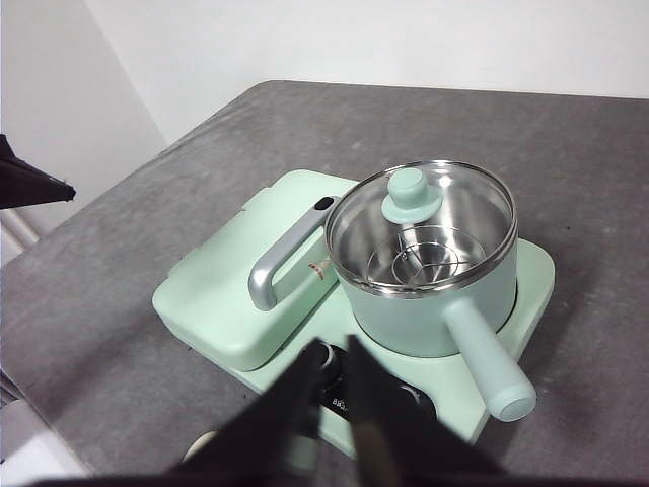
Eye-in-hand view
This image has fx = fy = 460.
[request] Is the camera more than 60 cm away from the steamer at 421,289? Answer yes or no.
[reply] No
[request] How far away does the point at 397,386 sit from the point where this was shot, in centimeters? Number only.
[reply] 9
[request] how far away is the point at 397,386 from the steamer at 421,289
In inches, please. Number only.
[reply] 10
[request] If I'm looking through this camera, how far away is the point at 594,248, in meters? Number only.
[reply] 0.48
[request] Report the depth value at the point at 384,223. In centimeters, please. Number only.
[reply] 41
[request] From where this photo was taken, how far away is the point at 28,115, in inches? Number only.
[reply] 51
